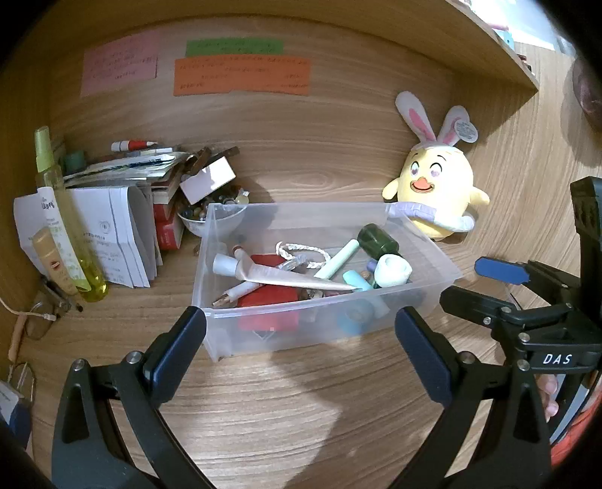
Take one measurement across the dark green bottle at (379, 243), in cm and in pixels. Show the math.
Physical size ≈ 4.1 cm
Edges: (368, 255), (388, 234)
Size in pixels = √((388 − 368)² + (255 − 234)²) = 29 px
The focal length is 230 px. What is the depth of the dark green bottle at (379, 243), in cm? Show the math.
Depth = focal length × physical size ÷ size in pixels = 230 × 4.1 ÷ 29 = 32.5 cm
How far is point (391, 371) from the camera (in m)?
0.19
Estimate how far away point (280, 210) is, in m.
0.29
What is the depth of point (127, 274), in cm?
22.4
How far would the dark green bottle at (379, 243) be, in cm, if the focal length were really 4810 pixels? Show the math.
Depth = focal length × physical size ÷ size in pixels = 4810 × 4.1 ÷ 29 = 680.0 cm
